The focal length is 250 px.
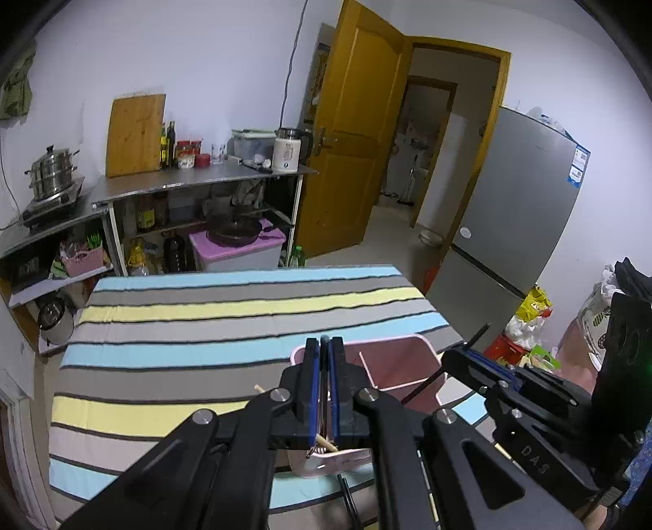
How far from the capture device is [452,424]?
0.060 meters

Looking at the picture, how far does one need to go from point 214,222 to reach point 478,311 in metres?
1.517

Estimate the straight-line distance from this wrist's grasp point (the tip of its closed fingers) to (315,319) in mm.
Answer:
314

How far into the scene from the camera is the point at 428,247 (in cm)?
263.6

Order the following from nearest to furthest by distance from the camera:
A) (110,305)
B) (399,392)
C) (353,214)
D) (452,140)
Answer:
1. (399,392)
2. (110,305)
3. (353,214)
4. (452,140)

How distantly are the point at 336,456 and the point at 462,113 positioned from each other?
3.161 meters

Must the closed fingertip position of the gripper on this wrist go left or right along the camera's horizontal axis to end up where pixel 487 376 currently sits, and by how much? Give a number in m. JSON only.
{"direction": "right", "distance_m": 0.104}

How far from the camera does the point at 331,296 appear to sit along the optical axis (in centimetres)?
51.2

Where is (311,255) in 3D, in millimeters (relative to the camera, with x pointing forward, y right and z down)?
(1904, -86, -190)

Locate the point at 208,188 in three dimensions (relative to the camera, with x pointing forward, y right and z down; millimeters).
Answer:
(1346, -692, -559)

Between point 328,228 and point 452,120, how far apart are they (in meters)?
2.064

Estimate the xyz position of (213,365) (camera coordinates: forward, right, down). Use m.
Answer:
(0.319, -0.155, 0.121)

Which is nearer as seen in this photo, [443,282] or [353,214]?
[443,282]

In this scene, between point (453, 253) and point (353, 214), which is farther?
point (353, 214)

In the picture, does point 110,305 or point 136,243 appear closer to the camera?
point 110,305

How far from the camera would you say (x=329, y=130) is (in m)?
1.356

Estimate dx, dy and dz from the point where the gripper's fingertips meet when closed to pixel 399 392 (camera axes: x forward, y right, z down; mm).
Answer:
(92, 76, 76)

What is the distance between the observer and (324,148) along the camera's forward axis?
4.630 feet

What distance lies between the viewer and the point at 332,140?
55.03 inches

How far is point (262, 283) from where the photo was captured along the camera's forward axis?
1.662 feet

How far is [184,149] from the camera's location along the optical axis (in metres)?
1.102

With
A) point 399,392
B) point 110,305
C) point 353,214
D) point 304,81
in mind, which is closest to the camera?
point 399,392

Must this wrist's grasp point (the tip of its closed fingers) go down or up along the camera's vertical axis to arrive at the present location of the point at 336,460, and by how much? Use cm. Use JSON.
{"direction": "down", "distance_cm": 14.3}

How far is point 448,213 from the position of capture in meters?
2.643

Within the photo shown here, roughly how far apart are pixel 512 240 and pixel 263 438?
123.0 centimetres

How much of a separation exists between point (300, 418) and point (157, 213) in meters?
1.460

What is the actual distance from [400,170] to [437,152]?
41.51 inches
